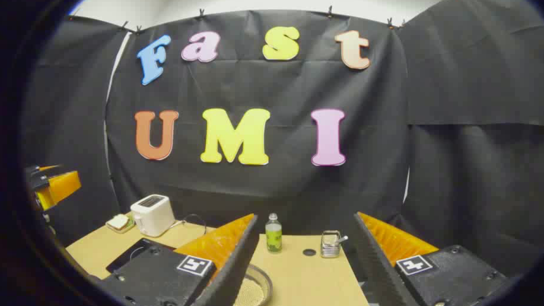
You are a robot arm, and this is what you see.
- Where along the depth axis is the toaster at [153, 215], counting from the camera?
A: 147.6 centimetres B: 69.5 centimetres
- B: 69.5 centimetres
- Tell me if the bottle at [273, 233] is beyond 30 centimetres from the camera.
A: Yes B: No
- A: Yes
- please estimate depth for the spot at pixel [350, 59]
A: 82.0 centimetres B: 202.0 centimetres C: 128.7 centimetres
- A: 82.0 centimetres
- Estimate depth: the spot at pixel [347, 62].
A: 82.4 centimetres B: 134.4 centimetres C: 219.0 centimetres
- A: 82.4 centimetres
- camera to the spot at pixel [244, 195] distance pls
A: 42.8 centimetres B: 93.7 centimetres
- B: 93.7 centimetres
